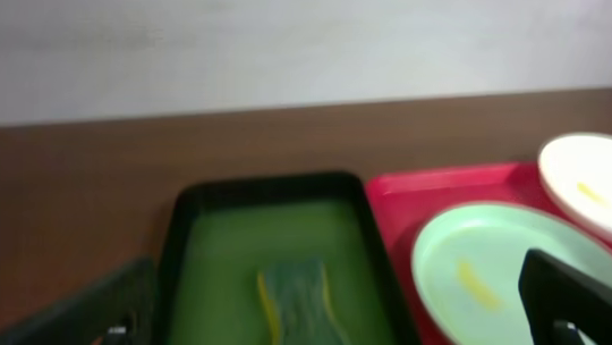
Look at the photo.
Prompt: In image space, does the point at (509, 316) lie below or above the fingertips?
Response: below

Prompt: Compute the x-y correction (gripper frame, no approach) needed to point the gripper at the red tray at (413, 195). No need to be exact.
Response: right by 8 centimeters / down by 18 centimeters

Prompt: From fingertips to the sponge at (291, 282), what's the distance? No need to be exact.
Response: 22 centimeters

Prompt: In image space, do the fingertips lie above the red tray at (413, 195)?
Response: no

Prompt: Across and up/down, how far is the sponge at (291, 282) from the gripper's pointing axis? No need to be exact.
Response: left by 4 centimeters / down by 16 centimeters

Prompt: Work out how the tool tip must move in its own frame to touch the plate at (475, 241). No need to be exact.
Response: right by 13 centimeters / down by 18 centimeters / forward by 22 centimeters

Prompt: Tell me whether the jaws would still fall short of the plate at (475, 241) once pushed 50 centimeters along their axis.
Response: no

